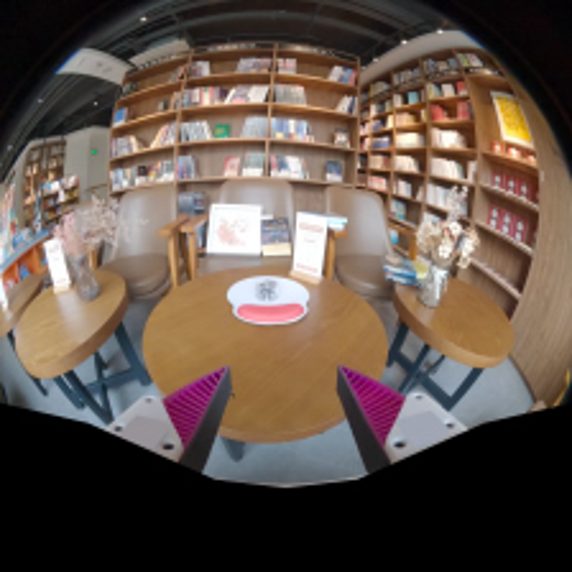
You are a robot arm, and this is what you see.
<question>In this picture, how far from the camera is point 220,338 (m)?</question>
<answer>0.472</answer>
<question>Guess how far point 136,343 is from the lens. (in m)</question>
<answer>1.093</answer>
<question>Can you estimate how far point 220,338 is from point 297,366 (m)?</question>
<answer>0.180</answer>
